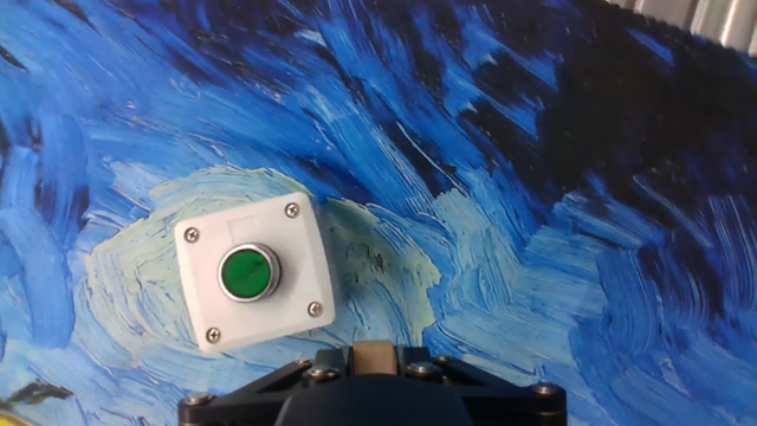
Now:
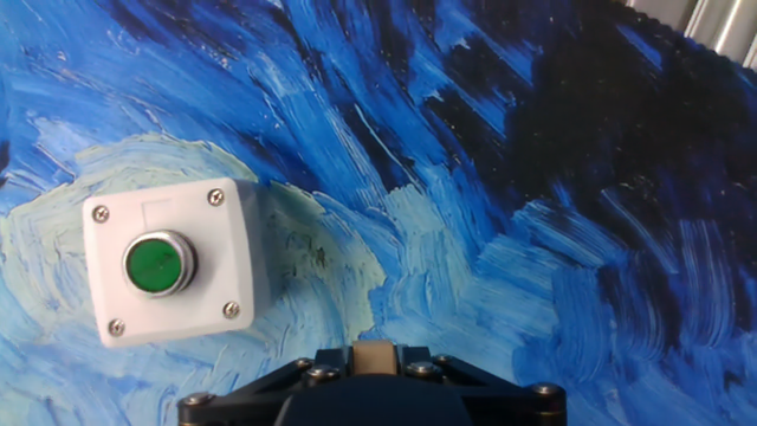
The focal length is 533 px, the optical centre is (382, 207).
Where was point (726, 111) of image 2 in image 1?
[737, 94]
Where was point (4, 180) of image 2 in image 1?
[85, 221]
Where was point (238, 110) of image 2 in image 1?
[292, 138]
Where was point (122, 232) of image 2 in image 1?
[212, 248]
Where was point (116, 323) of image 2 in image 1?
[212, 332]
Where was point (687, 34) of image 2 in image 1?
[694, 32]
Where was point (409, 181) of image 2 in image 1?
[453, 186]
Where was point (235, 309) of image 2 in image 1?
[318, 308]
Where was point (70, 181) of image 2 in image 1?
[145, 216]
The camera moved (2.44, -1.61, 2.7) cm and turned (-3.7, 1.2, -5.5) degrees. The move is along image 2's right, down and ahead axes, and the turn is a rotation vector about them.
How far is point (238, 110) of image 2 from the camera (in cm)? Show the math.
Same point in image 1: (292, 138)
Lens distortion: small
With the camera's turn undone = (292, 138) rotated by (3.7, -1.2, 5.5) degrees = (288, 93)
Disparity in x = 288 - 238 = 50 px
Pixels from centre = 288 - 382 = -94 px
Depth = (focal length * move right - pixels from centre * move ahead) / disparity = (533 * 2.44 - (-94) * 2.7) / 50 = (1300.52 - (-253.8)) / 50 = 1554.32 / 50 = 31.1 cm
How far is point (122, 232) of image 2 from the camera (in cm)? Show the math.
Same point in image 1: (212, 248)
Lens distortion: small
With the camera's turn undone = (212, 248) rotated by (3.7, -1.2, 5.5) degrees = (198, 197)
Disparity in x = 198 - 122 = 76 px
Pixels from centre = 198 - 382 = -184 px
Depth = (focal length * move right - pixels from centre * move ahead) / disparity = (533 * 2.44 - (-184) * 2.7) / 76 = (1300.52 - (-496.8)) / 76 = 1797.32 / 76 = 23.6 cm
